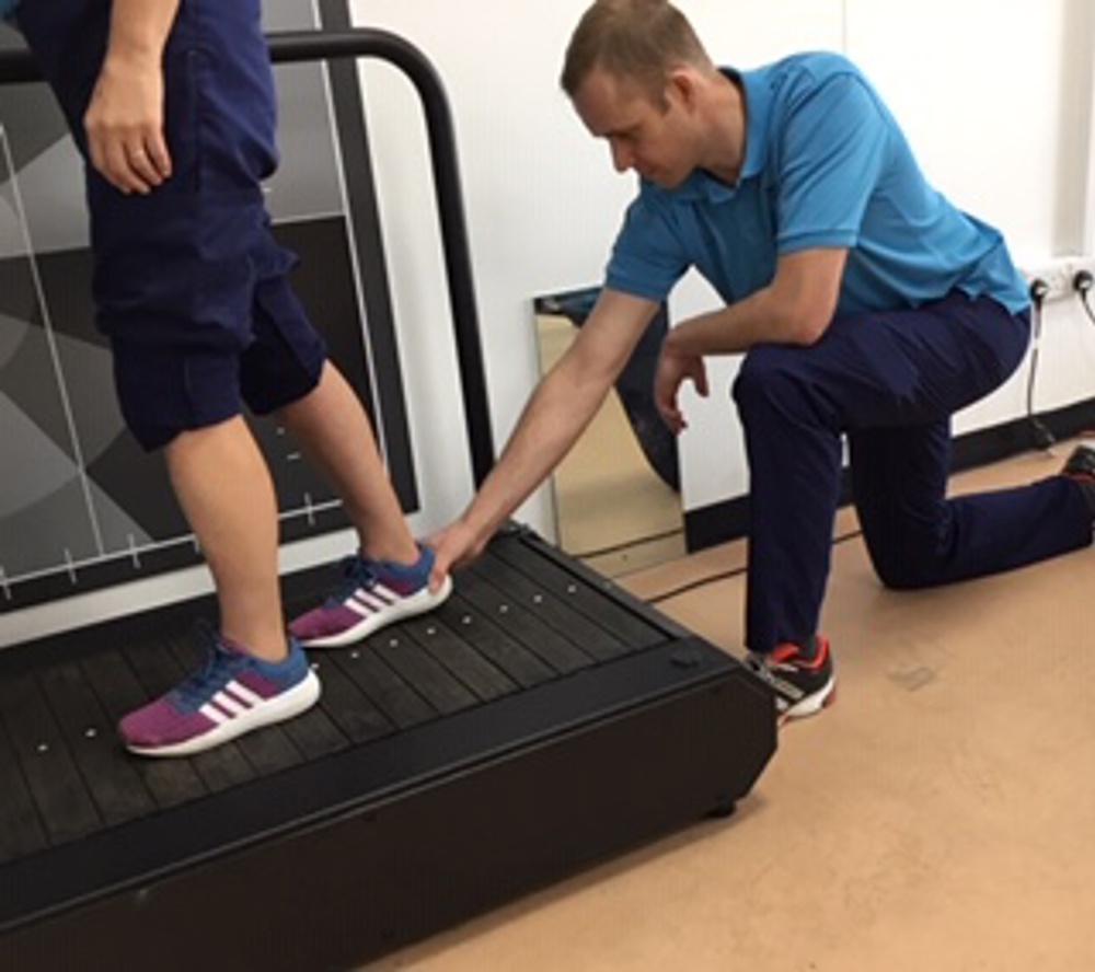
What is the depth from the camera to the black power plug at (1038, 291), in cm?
260.6
